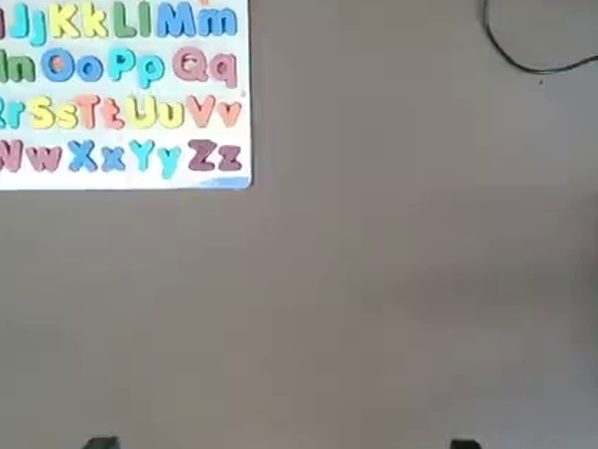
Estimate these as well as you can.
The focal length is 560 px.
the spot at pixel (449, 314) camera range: 60.7cm
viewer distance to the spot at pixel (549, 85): 57.7cm
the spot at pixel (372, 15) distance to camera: 58.0cm
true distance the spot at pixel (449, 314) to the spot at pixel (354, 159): 20.0cm
